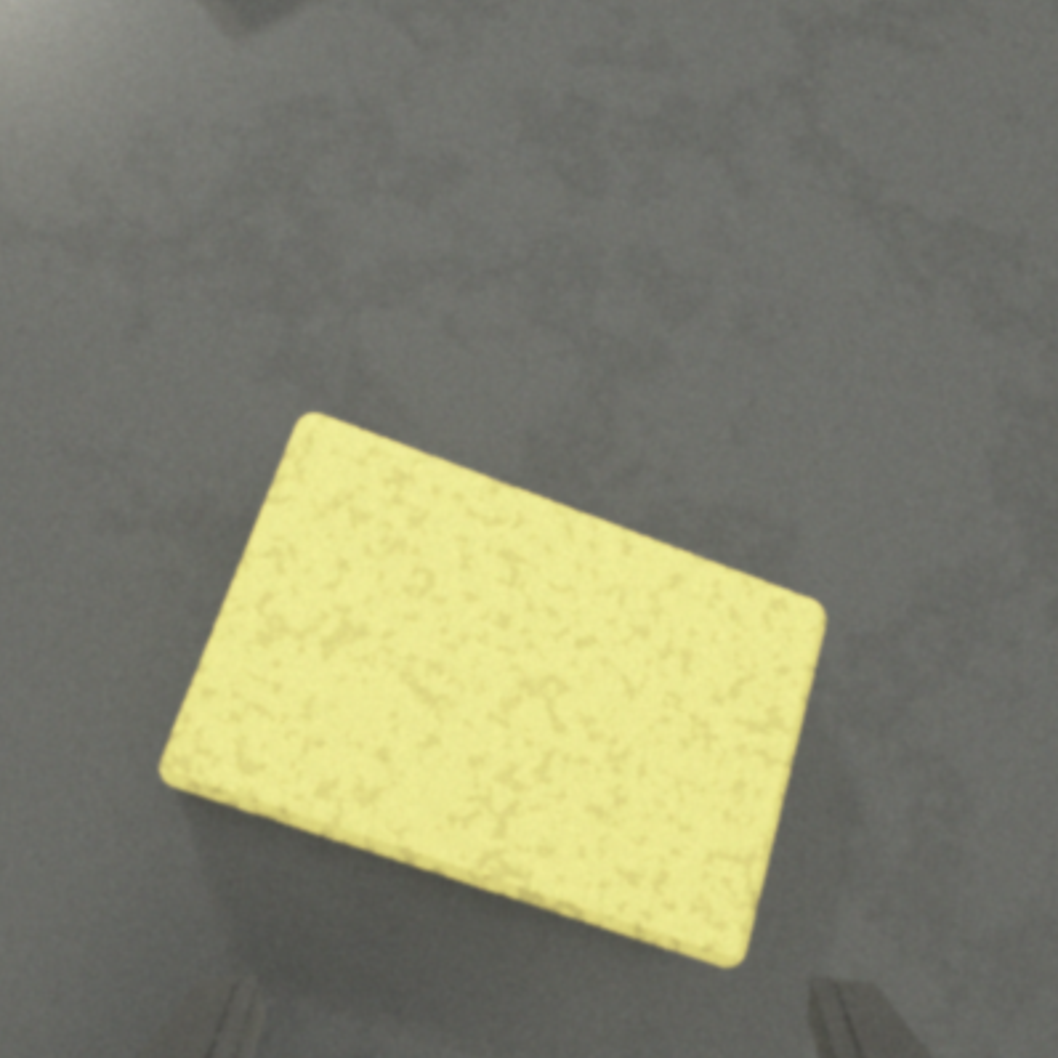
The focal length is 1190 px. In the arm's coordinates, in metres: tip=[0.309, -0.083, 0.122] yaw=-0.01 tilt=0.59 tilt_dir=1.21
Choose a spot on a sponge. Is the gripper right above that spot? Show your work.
Sponge: at (503, 692)
Where the gripper would land: (418, 918)
Gap right in the image ≈ 0.011 m
Gap up in the image ≈ 0.038 m
Image right, in the arm's axes = (cos(yaw), sin(yaw)) = (cos(-0.01), sin(-0.01)) = (1.000, -0.010)
Image up, in the arm's axes = (-sin(yaw), cos(yaw)) = (0.010, 1.000)
Move = gap right * image right + gap up * image up = 0.011 * (1.000, -0.010) + 0.038 * (0.010, 1.000) = (0.011, 0.038) m
New position = tip + move = (0.309, -0.083) + (0.011, 0.038) = (0.320, -0.045) m
Length of the move = sqrt(0.011^2 + 0.038^2) = 0.040 m
Lined up (within 0.02 m)? 0.040 >= 0.02, so no
